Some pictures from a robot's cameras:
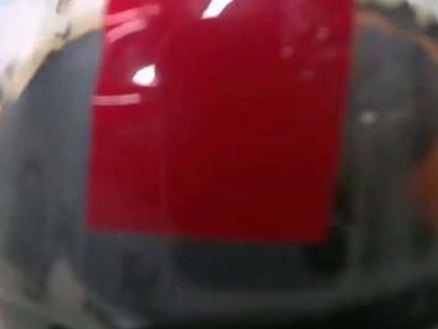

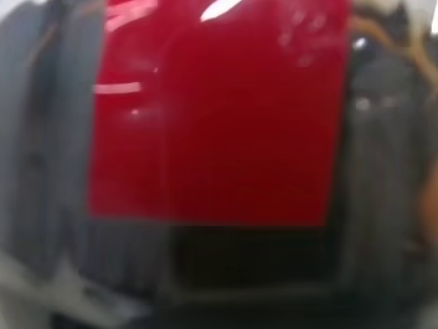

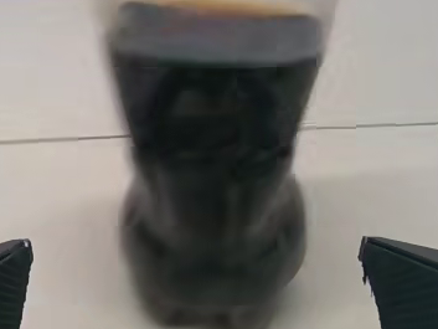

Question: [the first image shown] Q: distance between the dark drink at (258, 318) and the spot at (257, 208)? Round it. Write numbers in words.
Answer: one inch

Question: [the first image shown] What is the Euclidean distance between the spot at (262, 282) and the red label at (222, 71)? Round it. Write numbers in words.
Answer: two inches

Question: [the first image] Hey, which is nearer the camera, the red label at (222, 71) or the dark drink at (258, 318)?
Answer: the dark drink

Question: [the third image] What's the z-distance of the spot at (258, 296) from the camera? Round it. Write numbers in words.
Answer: six inches

